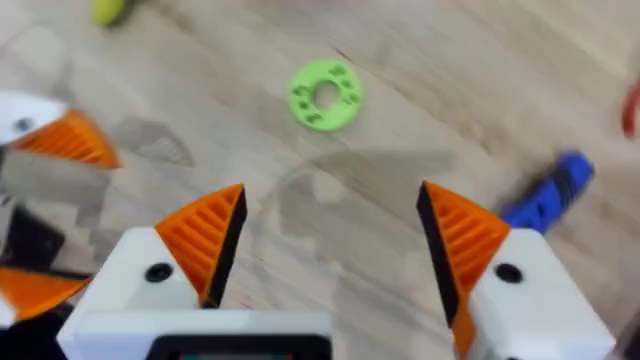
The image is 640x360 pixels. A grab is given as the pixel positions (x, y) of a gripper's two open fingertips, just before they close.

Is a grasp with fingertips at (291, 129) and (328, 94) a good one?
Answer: Yes

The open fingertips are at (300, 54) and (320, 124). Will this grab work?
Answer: No

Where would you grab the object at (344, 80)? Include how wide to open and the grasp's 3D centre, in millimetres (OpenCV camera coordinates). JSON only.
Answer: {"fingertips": [[294, 74], [336, 133]], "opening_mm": 90, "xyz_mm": [-11, -89, 458]}

